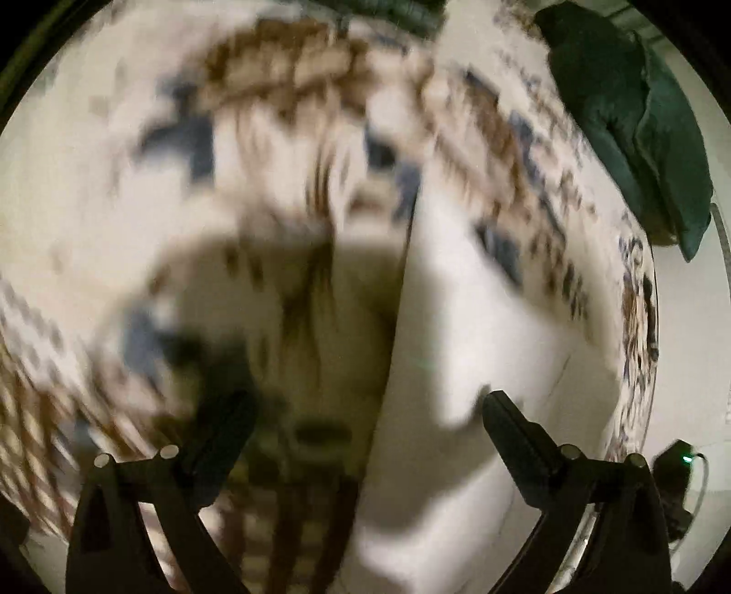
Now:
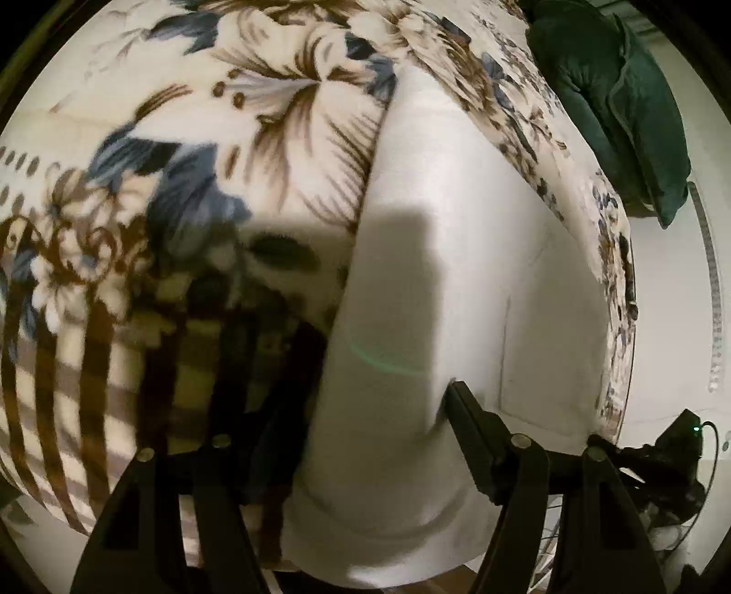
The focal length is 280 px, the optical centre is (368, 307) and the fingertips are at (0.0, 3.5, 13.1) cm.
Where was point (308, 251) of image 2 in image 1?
[342, 429]
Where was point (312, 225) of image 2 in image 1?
[345, 409]
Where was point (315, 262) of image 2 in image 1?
[349, 437]
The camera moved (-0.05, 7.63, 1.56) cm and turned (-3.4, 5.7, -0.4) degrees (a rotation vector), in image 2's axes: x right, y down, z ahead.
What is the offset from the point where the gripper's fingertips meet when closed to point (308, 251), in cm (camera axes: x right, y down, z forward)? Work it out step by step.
Same point in image 1: (342, 429)
Lens distortion: too large to triangulate
Depth by eye ≈ 11.4 cm
Right of the camera = (x − centre x) × depth ÷ focal length = (308 − 368) × 11.4 ÷ 280 = -2.4 cm
Down from the camera = (y − centre y) × depth ÷ focal length = (251 − 307) × 11.4 ÷ 280 = -2.3 cm
From the fingertips = (right, down, depth) − fingertips = (-2.4, -2.3, 11.4) − (0.0, 3.5, 13.1) = (-2.4, -5.8, -1.7) cm
Is that point where the fingertips would close? no
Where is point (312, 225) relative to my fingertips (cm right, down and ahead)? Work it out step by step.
Same point in image 1: (345, 409)
Lens distortion: small
Corrected for the turn = (345, 409) rotated by (3.4, -5.7, 0.4) degrees = (317, 391)
Disparity in y = 391 − 225 = 166 px
Pixels from centre = 391 − 307 = 84 px
Depth = (focal length × move down − pixels from centre × move ahead) ÷ disparity = (280 × 7.63 − 84 × 1.56) ÷ 166 = (2136.4 − 131.04) ÷ 166 = 2005.36 ÷ 166 = 12.1 cm
Right of the camera ≈ -2.5 cm
Down from the camera ≈ -3.7 cm
From the fingertips = (right, down, depth) − fingertips = (-2.5, -3.7, 12.1) − (0.0, 3.5, 13.1) = (-2.5, -7.2, -1.0) cm
Is that point where the fingertips would close? no
